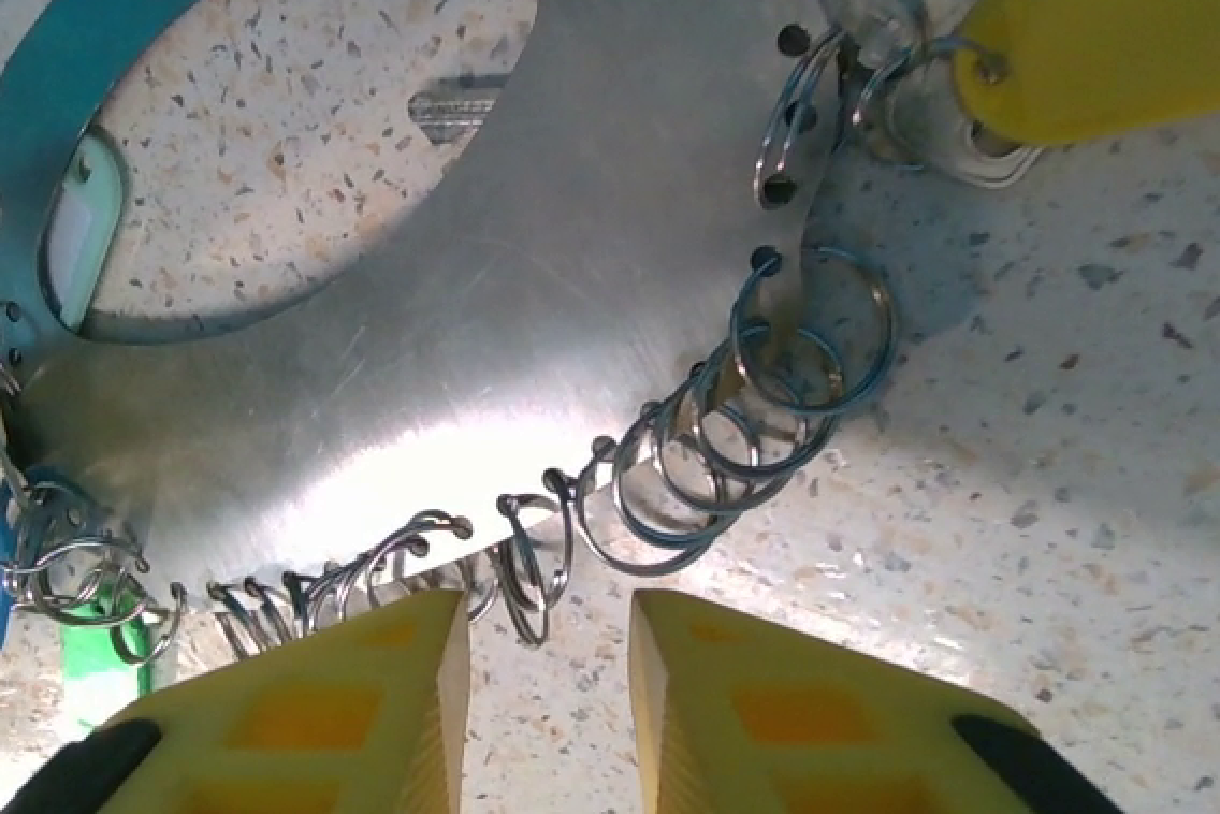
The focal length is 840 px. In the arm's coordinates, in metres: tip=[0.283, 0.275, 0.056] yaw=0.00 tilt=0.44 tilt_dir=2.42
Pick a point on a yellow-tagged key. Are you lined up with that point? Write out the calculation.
Yellow-tagged key: pixel (1102, 31)
Where the gripper would land: (639, 490)
Error right in the picture: about 0.056 m
Error up in the picture: about 0.066 m
Picture right, in the arm's axes = (cos(yaw), sin(yaw)) = (cos(0.00), sin(0.00)) = (1.000, 0.000)
Picture up, in the arm's axes = (-sin(yaw), cos(yaw)) = (0.000, 1.000)
Move = error right * picture right + error up * picture up = 0.056 * (1.000, 0.000) + 0.066 * (0.000, 1.000) = (0.056, 0.066) m
Target = tip + move = (0.283, 0.275) + (0.056, 0.066) = (0.339, 0.341) m
Distance to move = sqrt(0.056^2 + 0.066^2) = 0.087 m
Lined up (within 0.02 m)? 0.087 >= 0.02, so no
